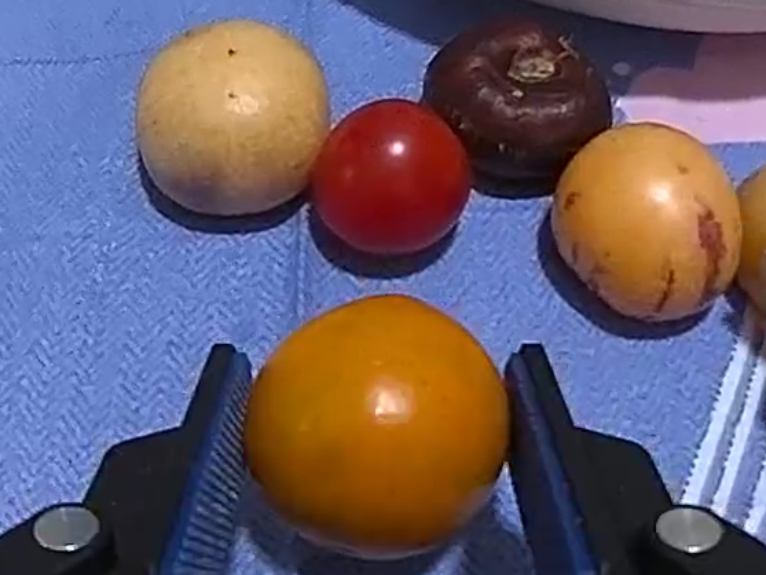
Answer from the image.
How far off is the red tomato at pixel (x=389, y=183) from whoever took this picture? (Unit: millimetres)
157
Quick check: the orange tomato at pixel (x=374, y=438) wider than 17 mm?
Yep.
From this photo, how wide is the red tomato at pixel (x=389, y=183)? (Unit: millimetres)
29
